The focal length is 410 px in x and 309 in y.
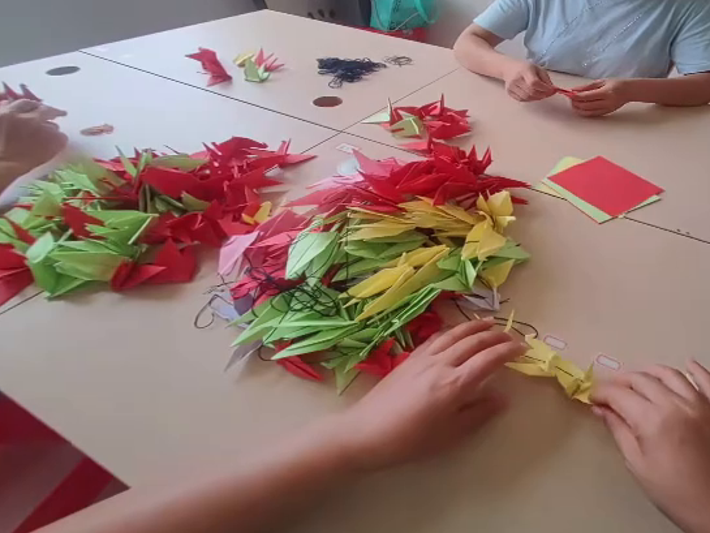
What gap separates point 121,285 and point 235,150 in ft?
0.88

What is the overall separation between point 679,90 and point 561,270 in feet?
1.91

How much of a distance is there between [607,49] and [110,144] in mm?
918

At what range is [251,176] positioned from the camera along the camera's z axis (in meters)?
0.57

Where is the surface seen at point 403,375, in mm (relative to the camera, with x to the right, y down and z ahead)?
(39, 105, 339)

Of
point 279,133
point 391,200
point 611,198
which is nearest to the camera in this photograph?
point 391,200

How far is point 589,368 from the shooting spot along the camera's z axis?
34.5 cm

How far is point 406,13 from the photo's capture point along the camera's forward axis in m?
1.58

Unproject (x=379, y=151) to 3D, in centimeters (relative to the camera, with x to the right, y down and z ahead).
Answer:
(3.3, -23.2, 62.0)

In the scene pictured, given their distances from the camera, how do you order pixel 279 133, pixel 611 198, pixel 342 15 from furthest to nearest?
pixel 342 15 > pixel 279 133 > pixel 611 198

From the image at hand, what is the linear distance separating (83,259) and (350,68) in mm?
657

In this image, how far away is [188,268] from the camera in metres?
0.51

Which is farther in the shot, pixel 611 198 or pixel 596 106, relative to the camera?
pixel 596 106

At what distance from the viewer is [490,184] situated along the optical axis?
0.47 m

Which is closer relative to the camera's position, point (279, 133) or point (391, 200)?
point (391, 200)

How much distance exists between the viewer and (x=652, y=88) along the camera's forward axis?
0.56 metres

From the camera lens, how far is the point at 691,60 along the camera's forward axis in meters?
0.58

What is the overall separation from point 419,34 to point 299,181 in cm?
176.1

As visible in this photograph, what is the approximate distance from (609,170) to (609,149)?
7.8cm

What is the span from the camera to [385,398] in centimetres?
32.9

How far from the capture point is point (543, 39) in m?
0.70

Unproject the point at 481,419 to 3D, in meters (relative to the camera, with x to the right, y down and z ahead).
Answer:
(0.104, 0.161, 0.357)
